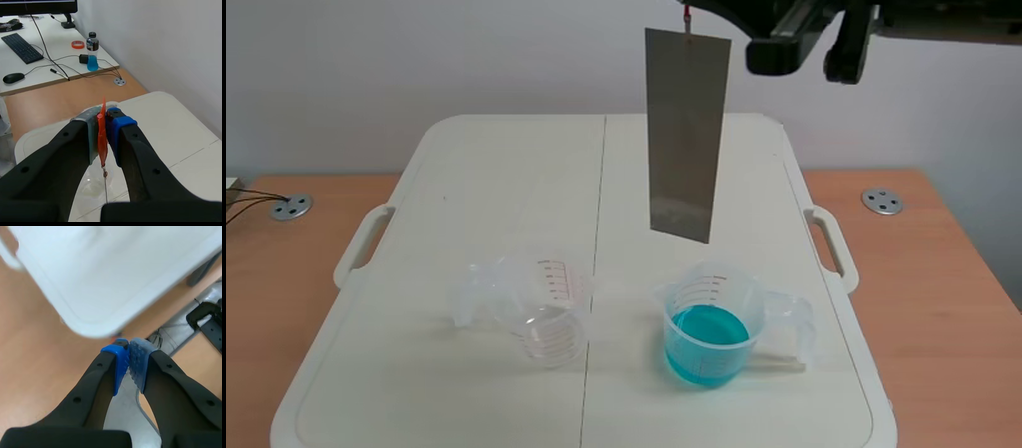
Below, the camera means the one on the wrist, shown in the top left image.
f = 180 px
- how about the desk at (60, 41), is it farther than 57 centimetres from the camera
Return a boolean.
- true
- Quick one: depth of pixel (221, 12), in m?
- The camera is 0.551 metres from pixel (221, 12).
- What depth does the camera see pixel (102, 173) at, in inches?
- Its depth is about 17.9 inches.
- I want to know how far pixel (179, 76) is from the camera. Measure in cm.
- Somewhere near 79.1 centimetres.
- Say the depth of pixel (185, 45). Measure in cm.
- About 71.0 centimetres.
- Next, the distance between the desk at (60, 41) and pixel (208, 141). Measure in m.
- Looks like 1.215 metres.
